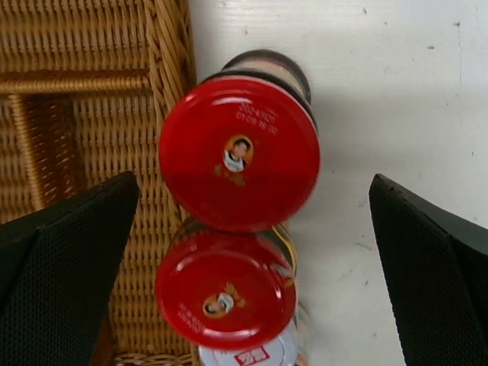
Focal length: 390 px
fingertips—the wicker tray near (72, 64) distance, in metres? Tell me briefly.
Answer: Roughly 0.200 m.
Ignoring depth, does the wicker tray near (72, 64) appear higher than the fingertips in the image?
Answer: Yes.
